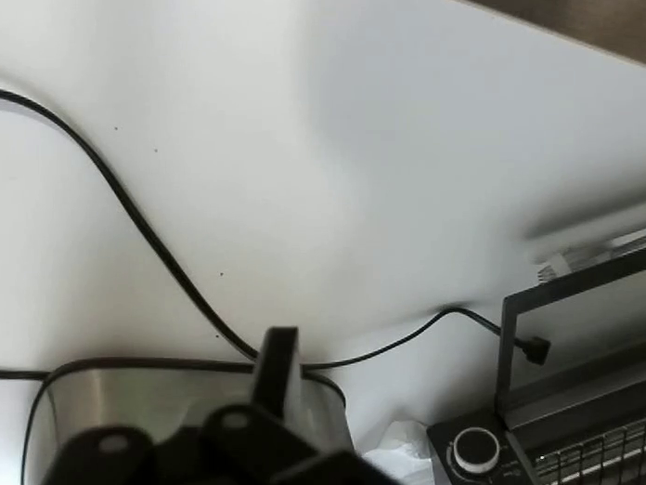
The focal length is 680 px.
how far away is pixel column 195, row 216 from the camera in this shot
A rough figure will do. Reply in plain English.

From the viewpoint of this photo, pixel column 195, row 216 is 500 mm away.

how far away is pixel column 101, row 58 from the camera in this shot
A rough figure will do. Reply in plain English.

From the viewpoint of this photo, pixel column 101, row 58 is 430 mm away.

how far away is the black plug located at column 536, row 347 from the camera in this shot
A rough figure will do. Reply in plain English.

From the viewpoint of this photo, the black plug located at column 536, row 347 is 622 mm away.

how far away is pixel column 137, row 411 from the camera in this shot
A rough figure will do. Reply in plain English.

From the viewpoint of this photo, pixel column 137, row 411 is 513 mm away.

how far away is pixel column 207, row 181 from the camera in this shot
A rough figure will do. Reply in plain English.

From the viewpoint of this photo, pixel column 207, row 181 is 488 mm away.

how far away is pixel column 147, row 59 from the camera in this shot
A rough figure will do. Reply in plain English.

From the viewpoint of this photo, pixel column 147, row 59 is 437 mm away.

